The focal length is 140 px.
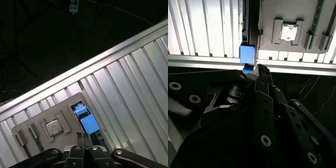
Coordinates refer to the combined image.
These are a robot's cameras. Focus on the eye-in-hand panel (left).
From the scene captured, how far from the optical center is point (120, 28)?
1249 mm

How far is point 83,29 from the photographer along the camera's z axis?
3.985 feet

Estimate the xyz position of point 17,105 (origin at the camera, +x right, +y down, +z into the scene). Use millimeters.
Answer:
(-176, 56, 352)

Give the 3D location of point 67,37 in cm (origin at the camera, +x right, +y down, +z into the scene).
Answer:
(-14.2, -40.2, 119.8)

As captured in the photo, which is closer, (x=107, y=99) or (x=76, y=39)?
(x=107, y=99)

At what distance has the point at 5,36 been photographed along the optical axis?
3.763ft

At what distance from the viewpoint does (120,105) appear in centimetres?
37.7

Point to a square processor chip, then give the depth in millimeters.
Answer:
(53, 126), 337 millimeters

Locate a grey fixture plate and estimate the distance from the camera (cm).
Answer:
(32,122), 34.3 cm

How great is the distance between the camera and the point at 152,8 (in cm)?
128.6

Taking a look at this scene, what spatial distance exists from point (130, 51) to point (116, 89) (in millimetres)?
112

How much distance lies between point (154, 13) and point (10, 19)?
1.278 m

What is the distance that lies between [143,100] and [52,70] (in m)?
0.916

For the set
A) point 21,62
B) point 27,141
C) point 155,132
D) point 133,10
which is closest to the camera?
point 27,141

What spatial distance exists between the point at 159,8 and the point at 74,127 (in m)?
1.420

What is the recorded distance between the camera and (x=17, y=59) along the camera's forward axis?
1153mm

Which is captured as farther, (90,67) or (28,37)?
(28,37)

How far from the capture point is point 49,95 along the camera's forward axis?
0.360m

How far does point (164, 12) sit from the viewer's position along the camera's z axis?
129.6 centimetres
